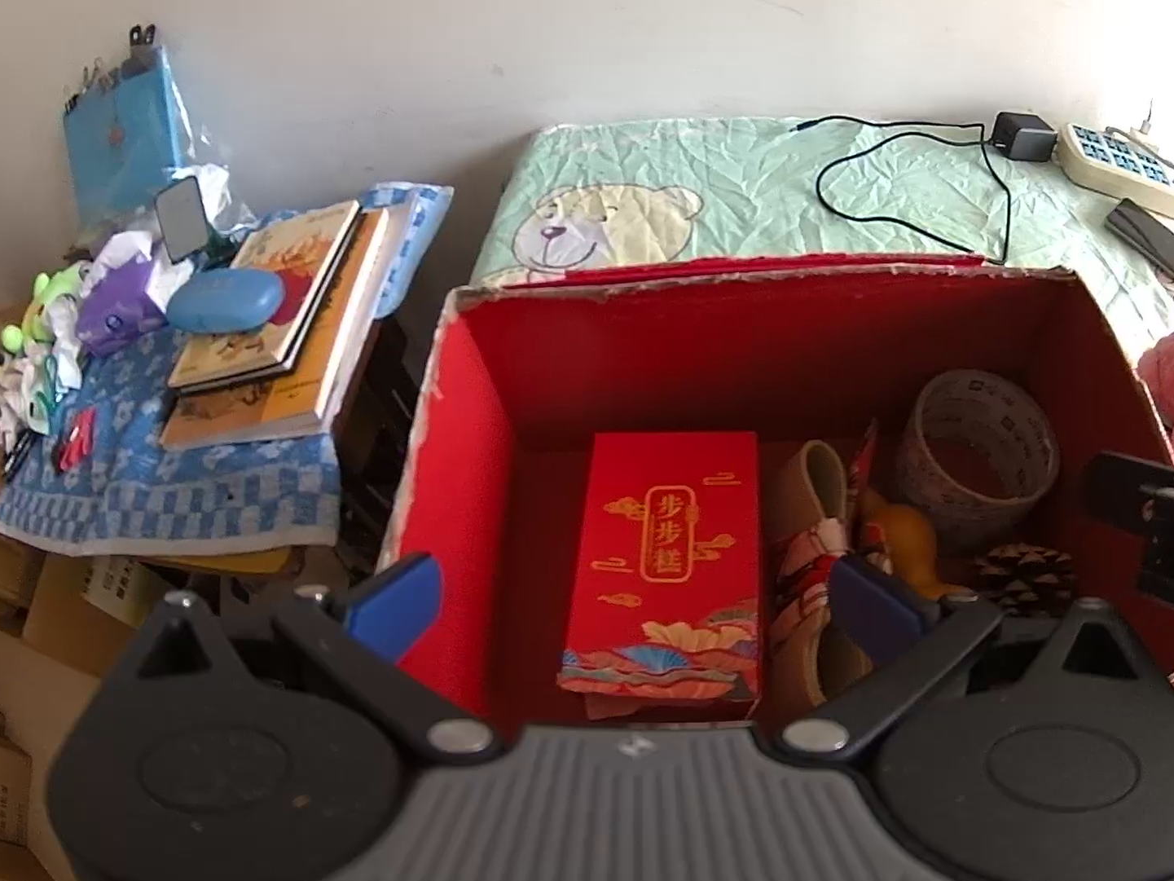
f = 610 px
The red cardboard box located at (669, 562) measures 79 mm across.
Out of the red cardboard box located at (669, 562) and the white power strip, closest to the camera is the red cardboard box.
